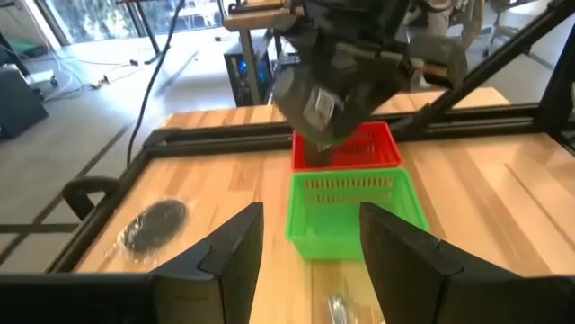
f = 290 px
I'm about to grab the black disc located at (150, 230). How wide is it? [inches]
3.8
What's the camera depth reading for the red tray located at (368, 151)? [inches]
18.7
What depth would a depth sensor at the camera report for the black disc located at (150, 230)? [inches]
16.7
